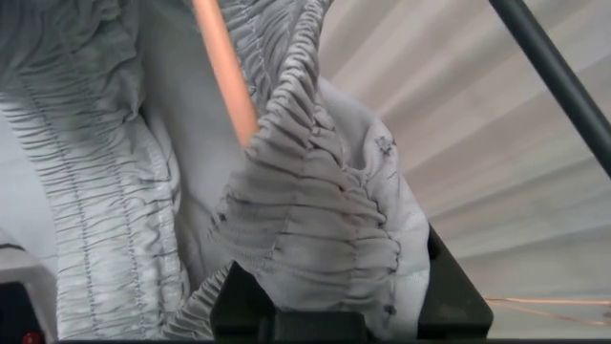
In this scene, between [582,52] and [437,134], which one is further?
[437,134]

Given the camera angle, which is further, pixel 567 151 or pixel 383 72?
pixel 383 72

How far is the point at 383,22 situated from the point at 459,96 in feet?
1.295

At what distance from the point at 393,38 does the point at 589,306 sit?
40.62 inches

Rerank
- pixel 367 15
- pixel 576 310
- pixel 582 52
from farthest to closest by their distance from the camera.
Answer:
pixel 367 15 > pixel 576 310 > pixel 582 52

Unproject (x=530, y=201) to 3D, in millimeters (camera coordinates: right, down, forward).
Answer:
(683, 88, 922)

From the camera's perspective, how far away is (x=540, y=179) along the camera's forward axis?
0.884 meters

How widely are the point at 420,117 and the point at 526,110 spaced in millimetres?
326

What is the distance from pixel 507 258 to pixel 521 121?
0.461 m

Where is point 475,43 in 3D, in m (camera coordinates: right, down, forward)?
(0.512, -0.382, 0.911)

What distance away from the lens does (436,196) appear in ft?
3.792

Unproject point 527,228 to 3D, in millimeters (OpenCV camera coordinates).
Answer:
(694, 176, 949)

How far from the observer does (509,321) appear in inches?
42.78

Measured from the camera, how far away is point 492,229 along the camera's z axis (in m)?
1.033

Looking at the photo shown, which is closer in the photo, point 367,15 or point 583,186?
point 583,186

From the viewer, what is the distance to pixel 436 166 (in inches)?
44.18

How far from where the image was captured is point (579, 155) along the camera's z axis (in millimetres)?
802

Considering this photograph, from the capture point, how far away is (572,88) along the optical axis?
0.382 m

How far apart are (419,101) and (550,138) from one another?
40.3cm

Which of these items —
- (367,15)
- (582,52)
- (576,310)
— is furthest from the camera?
(367,15)

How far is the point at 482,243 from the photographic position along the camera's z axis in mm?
1072

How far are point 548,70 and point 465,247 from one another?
2.876 ft

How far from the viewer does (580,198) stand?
82.7cm
